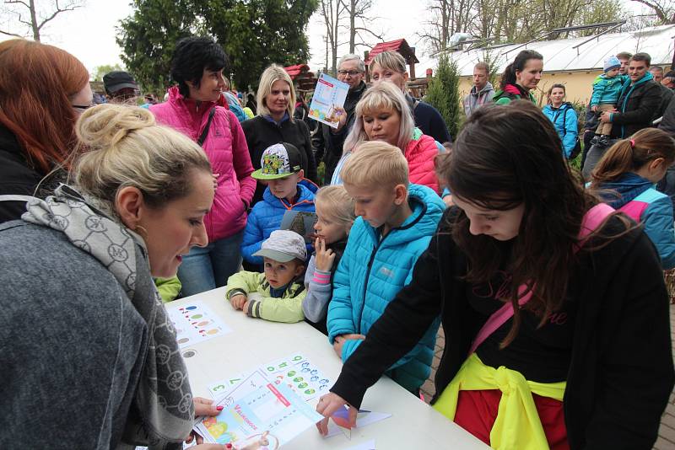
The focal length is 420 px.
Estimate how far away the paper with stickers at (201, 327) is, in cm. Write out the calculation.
Edges: (179, 346), (229, 329)
Real size ≈ 24.5 cm
Size in pixels = √((229 - 179)² + (346 - 329)²) = 53 px
Depth = focal length · real size / size in pixels = 420 · 24.5 / 53 = 194.2 cm
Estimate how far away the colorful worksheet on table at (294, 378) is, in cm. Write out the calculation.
Edges: (275, 361), (326, 392)
Real size ≈ 22.0 cm
Size in pixels = √((326 - 275)² + (392 - 361)²) = 60 px
Depth = focal length · real size / size in pixels = 420 · 22.0 / 60 = 154.0 cm
